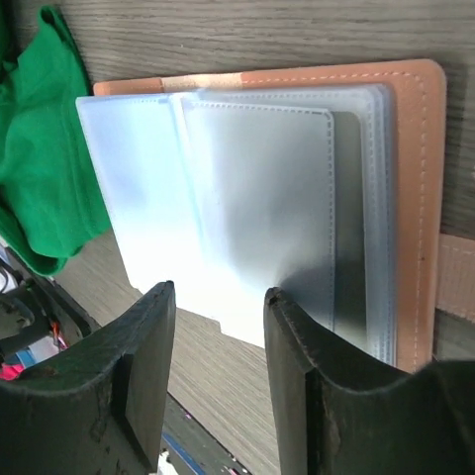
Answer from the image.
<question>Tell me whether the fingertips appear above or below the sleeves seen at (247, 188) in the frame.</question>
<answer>Below</answer>
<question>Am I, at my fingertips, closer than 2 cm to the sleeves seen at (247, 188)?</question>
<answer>No</answer>
